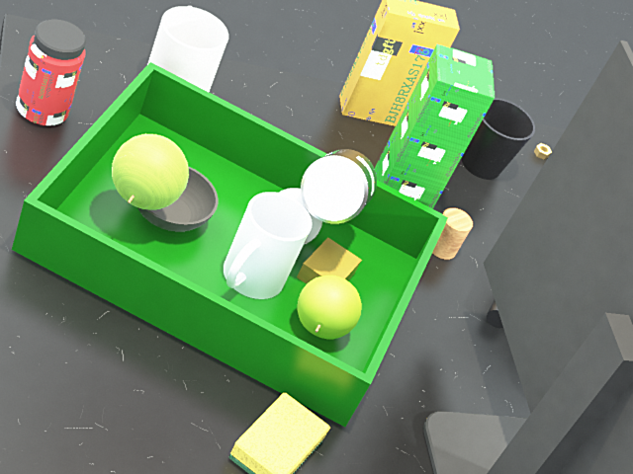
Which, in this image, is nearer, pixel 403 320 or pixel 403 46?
pixel 403 320

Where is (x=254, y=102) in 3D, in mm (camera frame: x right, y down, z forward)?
(-80, -175, 1711)

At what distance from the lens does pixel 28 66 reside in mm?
1501

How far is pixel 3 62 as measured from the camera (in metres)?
1.603

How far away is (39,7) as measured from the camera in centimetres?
316.6

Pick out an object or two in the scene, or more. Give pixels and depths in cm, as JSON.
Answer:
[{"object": "block", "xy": [329, 263], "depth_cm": 150.9}, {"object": "box", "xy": [395, 58], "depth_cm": 169.2}]

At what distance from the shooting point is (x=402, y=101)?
5.721 feet

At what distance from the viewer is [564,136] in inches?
53.87

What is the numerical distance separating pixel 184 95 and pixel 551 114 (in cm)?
216.0

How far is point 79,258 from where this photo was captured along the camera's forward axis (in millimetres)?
1373

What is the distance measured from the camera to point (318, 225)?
1.515m

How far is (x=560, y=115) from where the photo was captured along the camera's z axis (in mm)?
3589

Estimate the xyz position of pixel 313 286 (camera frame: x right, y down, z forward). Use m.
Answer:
(-0.004, 0.054, 1.425)

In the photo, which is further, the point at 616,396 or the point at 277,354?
the point at 277,354

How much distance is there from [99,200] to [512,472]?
546mm

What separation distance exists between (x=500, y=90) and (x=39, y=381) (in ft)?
8.095

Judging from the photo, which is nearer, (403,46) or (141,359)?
(141,359)

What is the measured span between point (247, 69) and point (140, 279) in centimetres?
48.4
